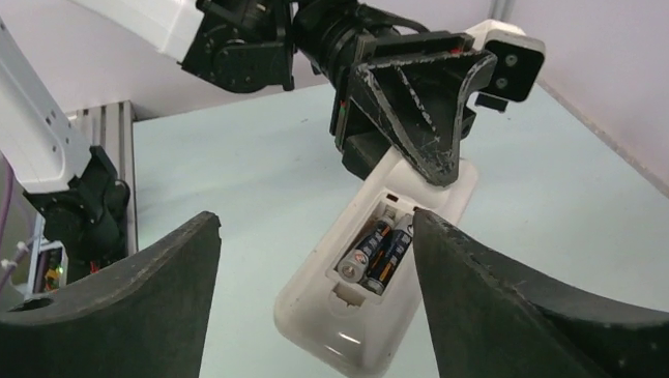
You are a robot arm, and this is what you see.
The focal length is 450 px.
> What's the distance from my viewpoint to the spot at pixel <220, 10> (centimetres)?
Close to 30.1 centimetres.
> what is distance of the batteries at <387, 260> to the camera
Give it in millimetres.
It's roughly 182 millimetres from the lens.
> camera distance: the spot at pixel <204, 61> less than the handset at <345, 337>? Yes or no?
no
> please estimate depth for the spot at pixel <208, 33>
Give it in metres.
Around 0.307 metres.
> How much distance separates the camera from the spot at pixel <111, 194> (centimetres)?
Its depth is about 53.4 centimetres.
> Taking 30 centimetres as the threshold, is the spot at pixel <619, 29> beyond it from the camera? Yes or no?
yes
